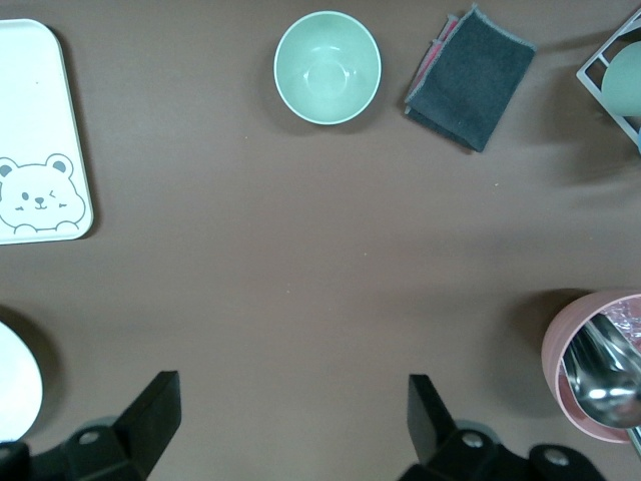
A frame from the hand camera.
the spot at pixel (607, 58) camera distance: 48.2 cm.
camera-nearest of the spot at pixel (25, 95) and the spot at pixel (94, 411): The spot at pixel (25, 95).
camera range to the spot at pixel (563, 256): 53.4 cm.
depth to the spot at pixel (258, 77): 48.4 cm.
the spot at pixel (51, 393) distance from lens: 56.7 cm.
the spot at pixel (486, 342) distance from lens: 55.8 cm.
the spot at pixel (563, 256) / the spot at pixel (94, 411) distance: 71.6 cm.
spatial distance the spot at pixel (51, 393) to the spot at pixel (258, 77): 54.3 cm.
